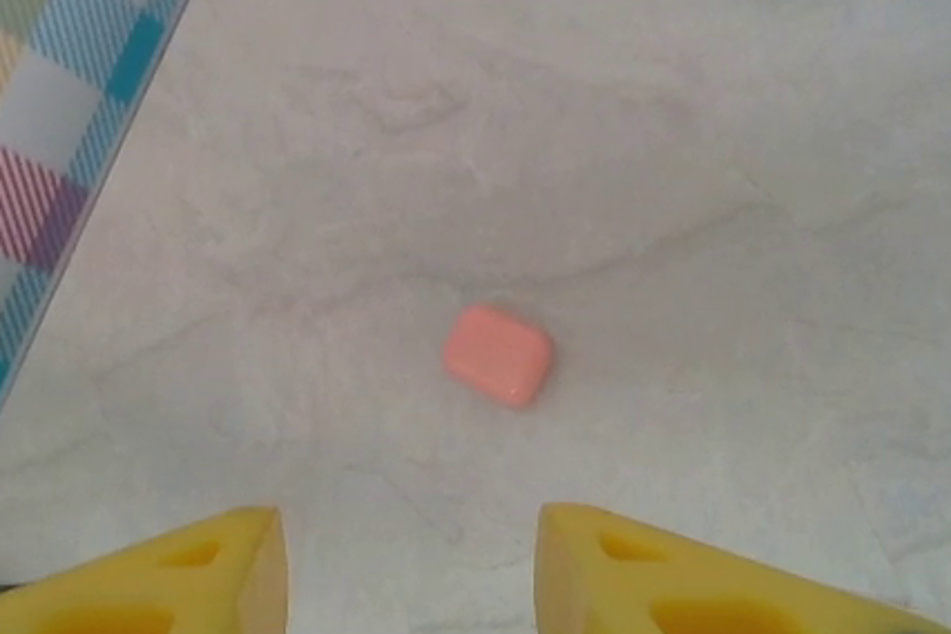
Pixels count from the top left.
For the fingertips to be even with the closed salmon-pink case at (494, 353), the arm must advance 32.2 centimeters.
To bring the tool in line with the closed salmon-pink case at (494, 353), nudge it right.
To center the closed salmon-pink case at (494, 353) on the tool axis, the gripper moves 5.1 centimeters to the right and 19.9 centimeters down.
